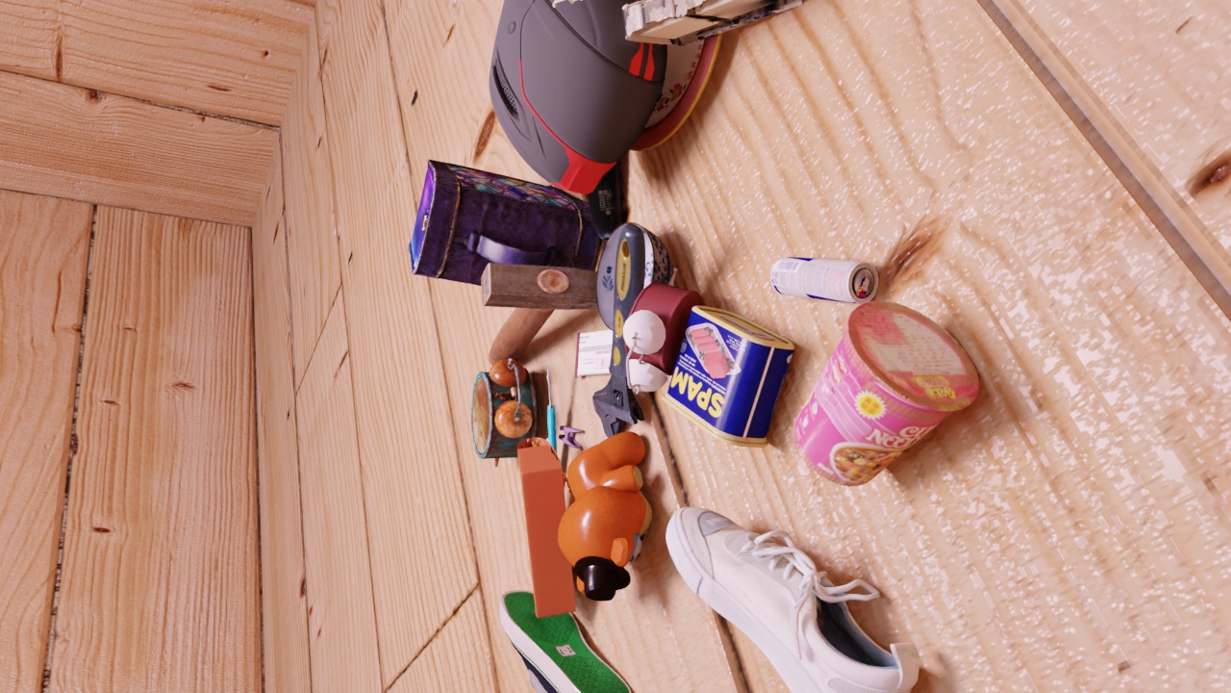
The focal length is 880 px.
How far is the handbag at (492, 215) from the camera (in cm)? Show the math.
Endpoints: (416, 215), (597, 251)
Real size ≈ 22.5 cm
Size in pixels = √((597 - 416)² + (251 - 215)²) = 185 px
Distance from the camera = focal length · real size / size in pixels = 880 · 22.5 / 185 = 107.0 cm
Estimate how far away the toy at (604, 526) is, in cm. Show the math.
Endpoints: (622, 432), (598, 601)
Real size ≈ 17.6 cm
Size in pixels = √((622 - 598)² + (601 - 432)²) = 171 px
Distance from the camera = focal length · real size / size in pixels = 880 · 17.6 / 171 = 90.6 cm
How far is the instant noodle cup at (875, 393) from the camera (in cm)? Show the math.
Endpoints: (800, 453), (954, 337)
Real size ≈ 13.5 cm
Size in pixels = √((954 - 800)² + (453 - 337)²) = 193 px
Distance from the camera = focal length · real size / size in pixels = 880 · 13.5 / 193 = 61.6 cm
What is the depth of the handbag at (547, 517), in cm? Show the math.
Endpoints: (536, 437), (556, 615)
Real size ≈ 20.4 cm
Size in pixels = √((556 - 536)² + (615 - 437)²) = 179 px
Distance from the camera = focal length · real size / size in pixels = 880 · 20.4 / 179 = 100.3 cm
